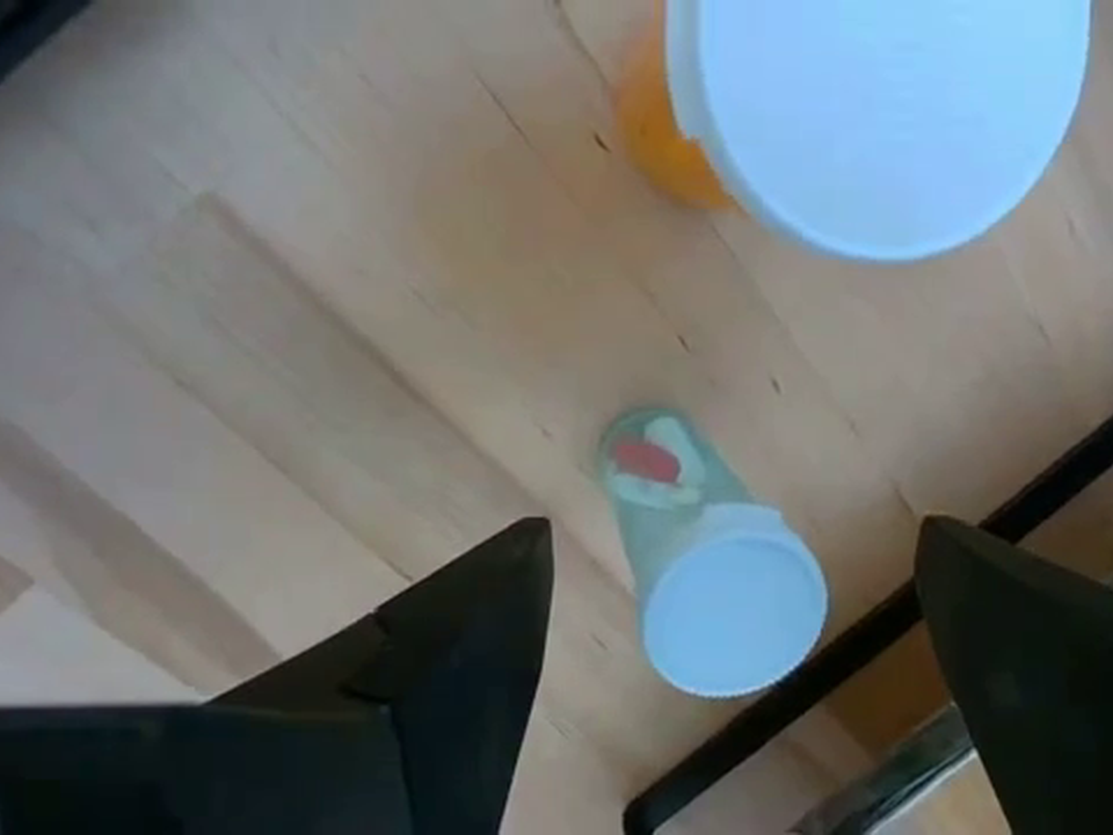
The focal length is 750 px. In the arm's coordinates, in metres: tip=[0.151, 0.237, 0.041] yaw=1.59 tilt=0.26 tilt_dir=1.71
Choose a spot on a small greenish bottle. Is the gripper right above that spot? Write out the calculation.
Small greenish bottle: pixel (713, 608)
Spot straight below the gripper: (730, 555)
Offset right in the image ≈ -0.005 m
Offset up in the image ≈ -0.003 m
Image right, in the arm's axes = (cos(yaw), sin(yaw)) = (cos(1.59), sin(1.59)) = (-0.019, 1.000)
Image up, in the arm's axes = (-sin(yaw), cos(yaw)) = (-1.000, -0.019)
Move = offset right × image right + offset up × image up = -0.005 × (-0.019, 1.000) + (-0.003) × (-1.000, -0.019) = (0.003, -0.005) m
Goal = tip + move = (0.151, 0.237) + (0.003, -0.005) = (0.154, 0.232) m
Length of the move = √(0.003² + (-0.005)²) = 0.006 m
Lined up (within 0.02 m)? 0.006 < 0.02, so yes
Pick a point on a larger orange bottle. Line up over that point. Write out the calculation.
Larger orange bottle: pixel (875, 107)
Spot straight below the gripper: (730, 555)
Offset right in the image ≈ 0.008 m
Offset up in the image ≈ 0.059 m
Image right, in the arm's axes = (cos(yaw), sin(yaw)) = (cos(1.59), sin(1.59)) = (-0.019, 1.000)
Image up, in the arm's axes = (-sin(yaw), cos(yaw)) = (-1.000, -0.019)
Move = offset right × image right + offset up × image up = 0.008 × (-0.019, 1.000) + 0.059 × (-1.000, -0.019) = (-0.059, 0.007) m
Goal = tip + move = (0.151, 0.237) + (-0.059, 0.007) = (0.092, 0.244) m
Length of the move = √((-0.059)² + 0.007²) = 0.059 m
Lined up before the move (within 0.02 m)? 0.059 ≥ 0.02, so no
